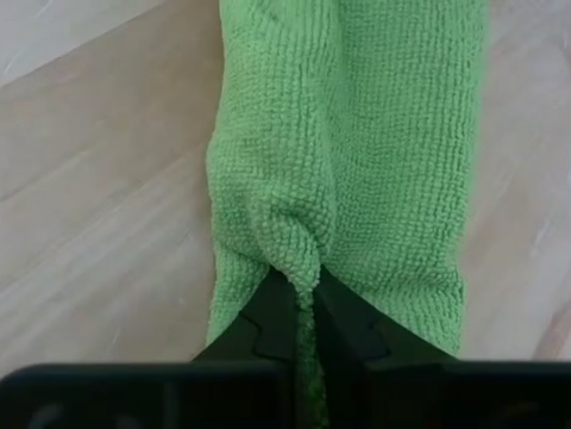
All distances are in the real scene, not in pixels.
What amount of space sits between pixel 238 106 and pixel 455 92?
7.1 cm

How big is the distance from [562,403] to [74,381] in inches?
1.80

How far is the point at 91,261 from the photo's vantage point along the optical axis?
0.344ft

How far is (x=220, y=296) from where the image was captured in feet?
0.342

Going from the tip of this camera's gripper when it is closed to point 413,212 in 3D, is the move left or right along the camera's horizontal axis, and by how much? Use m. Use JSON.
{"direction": "right", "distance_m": 0.034}

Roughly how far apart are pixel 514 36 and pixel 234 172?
0.608 feet

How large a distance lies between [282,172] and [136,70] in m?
0.067

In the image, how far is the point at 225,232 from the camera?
0.103m

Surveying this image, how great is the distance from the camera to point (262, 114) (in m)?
0.100

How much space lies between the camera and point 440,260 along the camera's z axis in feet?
0.370

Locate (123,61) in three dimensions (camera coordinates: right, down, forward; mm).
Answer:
(-53, -50, 123)

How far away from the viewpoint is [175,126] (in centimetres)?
12.4

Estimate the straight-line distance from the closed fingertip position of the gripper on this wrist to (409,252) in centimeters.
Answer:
3.3

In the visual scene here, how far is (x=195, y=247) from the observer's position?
4.59 inches

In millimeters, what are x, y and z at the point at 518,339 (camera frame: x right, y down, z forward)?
(90, 48, 153)

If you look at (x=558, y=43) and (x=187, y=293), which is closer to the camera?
(x=187, y=293)

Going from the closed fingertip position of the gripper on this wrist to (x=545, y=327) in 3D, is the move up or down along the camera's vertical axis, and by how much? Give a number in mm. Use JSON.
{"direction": "down", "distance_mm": 25}

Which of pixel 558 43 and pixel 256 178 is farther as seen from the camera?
pixel 558 43

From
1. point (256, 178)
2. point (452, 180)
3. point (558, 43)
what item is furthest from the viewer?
point (558, 43)

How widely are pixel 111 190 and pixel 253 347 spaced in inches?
2.93

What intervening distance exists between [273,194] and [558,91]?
7.49 inches

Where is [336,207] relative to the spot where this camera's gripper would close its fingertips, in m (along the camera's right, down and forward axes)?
(0.011, -0.022, 0.002)

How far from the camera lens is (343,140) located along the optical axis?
0.118 meters

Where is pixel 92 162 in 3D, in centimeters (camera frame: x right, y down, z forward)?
(-5.8, -1.6, 11.2)

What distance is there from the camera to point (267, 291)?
0.086 metres

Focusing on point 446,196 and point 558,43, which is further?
point 558,43

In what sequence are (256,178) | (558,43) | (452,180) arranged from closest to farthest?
(256,178) → (452,180) → (558,43)
